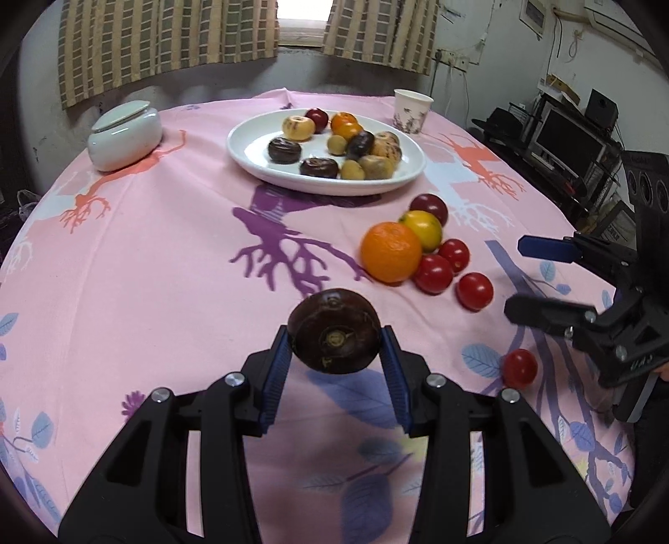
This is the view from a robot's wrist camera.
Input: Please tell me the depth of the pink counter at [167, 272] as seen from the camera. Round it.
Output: approximately 0.17m
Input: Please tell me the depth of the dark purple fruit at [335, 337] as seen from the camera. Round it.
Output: approximately 0.10m
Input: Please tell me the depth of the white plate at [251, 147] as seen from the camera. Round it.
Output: approximately 0.30m
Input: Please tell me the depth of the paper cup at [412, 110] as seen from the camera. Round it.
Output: approximately 0.37m
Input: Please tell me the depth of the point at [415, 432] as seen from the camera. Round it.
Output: approximately 0.06m
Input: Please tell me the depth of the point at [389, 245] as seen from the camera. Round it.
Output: approximately 0.18m
